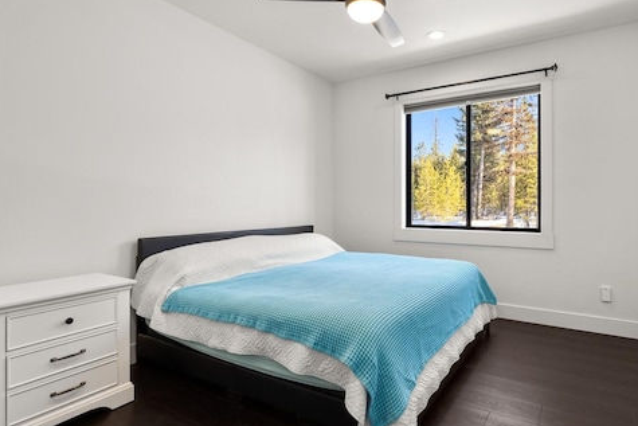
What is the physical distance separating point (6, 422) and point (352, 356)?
1573 mm

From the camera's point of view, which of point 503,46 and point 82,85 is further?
point 503,46

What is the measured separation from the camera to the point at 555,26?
2.93m

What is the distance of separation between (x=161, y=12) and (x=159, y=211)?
1.50 meters

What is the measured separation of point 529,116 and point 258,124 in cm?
266

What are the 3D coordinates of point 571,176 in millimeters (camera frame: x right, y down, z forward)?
(2249, -323, 3064)

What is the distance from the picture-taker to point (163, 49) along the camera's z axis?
9.65 ft

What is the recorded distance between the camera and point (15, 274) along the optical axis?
2.27 metres

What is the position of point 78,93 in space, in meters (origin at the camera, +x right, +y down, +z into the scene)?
(-1.49, -0.75, 2.51)

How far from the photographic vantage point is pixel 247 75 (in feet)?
11.8

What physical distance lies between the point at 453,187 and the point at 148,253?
2.95 metres

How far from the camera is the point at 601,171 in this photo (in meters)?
2.93

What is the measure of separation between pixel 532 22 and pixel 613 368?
271 cm

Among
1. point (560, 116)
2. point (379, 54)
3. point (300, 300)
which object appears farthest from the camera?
point (379, 54)

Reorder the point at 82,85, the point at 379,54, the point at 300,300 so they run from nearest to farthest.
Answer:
the point at 300,300, the point at 82,85, the point at 379,54

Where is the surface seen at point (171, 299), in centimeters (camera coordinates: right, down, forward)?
(-88, 52, 240)

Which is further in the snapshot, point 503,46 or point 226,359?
point 503,46

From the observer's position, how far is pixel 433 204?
160 inches

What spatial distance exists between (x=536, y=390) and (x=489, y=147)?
2393 millimetres

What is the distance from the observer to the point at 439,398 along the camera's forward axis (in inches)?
81.8

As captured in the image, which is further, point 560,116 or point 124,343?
point 560,116

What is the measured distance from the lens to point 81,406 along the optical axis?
2048mm

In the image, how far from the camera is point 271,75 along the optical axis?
3.83m
